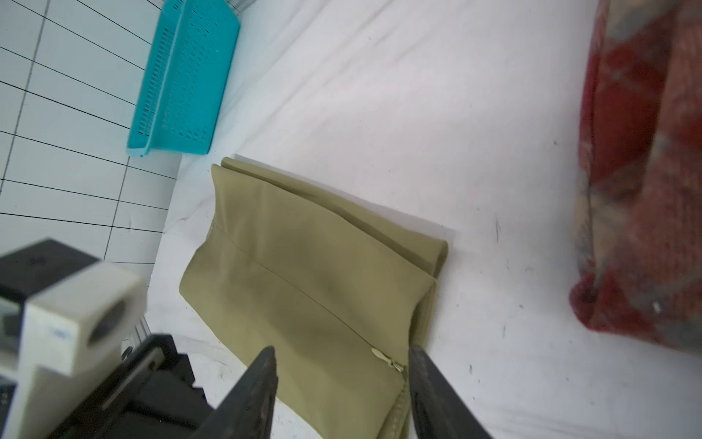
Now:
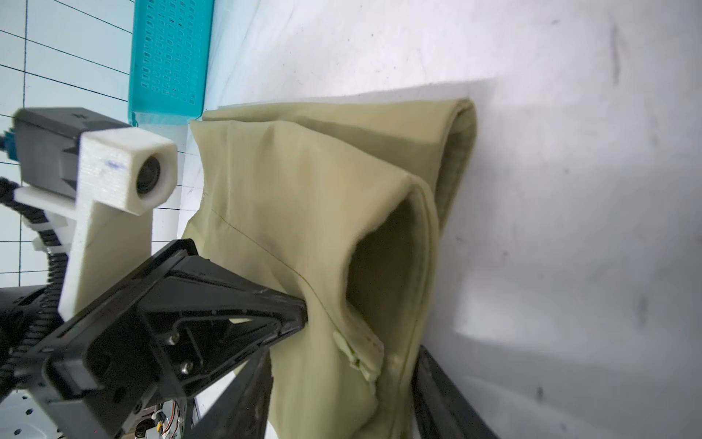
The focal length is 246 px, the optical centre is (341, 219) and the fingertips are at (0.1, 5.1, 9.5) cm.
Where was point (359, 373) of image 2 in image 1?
[395, 368]
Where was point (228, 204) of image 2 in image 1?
[259, 248]
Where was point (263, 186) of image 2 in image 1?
[304, 248]
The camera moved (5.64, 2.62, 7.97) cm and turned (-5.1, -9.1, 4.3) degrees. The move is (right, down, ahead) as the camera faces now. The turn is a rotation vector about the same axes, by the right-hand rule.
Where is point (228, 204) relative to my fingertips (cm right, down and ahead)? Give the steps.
Match in image 1: (259, 248)
Lens distortion: small
Corrected for the turn = (259, 248) rotated by (5.1, 9.1, -4.3) degrees = (302, 230)
Disparity in x = 302 - 228 = 74 px
Pixels from centre = 302 - 341 = -39 px
Depth = (focal length × move right - pixels from centre × move ahead) / disparity = (246 × 5.64 - (-39) × 7.97) / 74 = (1387.44 - (-310.83)) / 74 = 1698.27 / 74 = 22.9 cm
Right of the camera = (x - centre x) × depth / focal length = (228 - 341) × 22.9 / 246 = -10.5 cm
Down from the camera = (y - centre y) × depth / focal length = (204 - 219) × 22.9 / 246 = -1.4 cm
From the fingertips = (right, down, depth) - fingertips = (-10.5, -1.4, 22.9) - (0.1, 5.1, 9.5) = (-10.6, -6.5, 13.4) cm
Between the fingers? no
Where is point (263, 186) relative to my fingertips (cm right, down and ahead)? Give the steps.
Match in image 1: (304, 248)
Lens distortion: small
Corrected for the turn = (304, 248) rotated by (5.1, 9.1, -4.3) degrees = (345, 227)
Disparity in x = 345 - 263 = 82 px
Pixels from centre = 345 - 341 = 4 px
Depth = (focal length × move right - pixels from centre × move ahead) / disparity = (246 × 5.64 - 4 × 7.97) / 82 = (1387.44 - 31.88) / 82 = 1355.56 / 82 = 16.5 cm
Right of the camera = (x - centre x) × depth / focal length = (263 - 341) × 16.5 / 246 = -5.2 cm
Down from the camera = (y - centre y) × depth / focal length = (186 - 219) × 16.5 / 246 = -2.2 cm
From the fingertips = (right, down, depth) - fingertips = (-5.2, -2.2, 16.5) - (0.1, 5.1, 9.5) = (-5.3, -7.3, 7.0) cm
Between the fingers? no
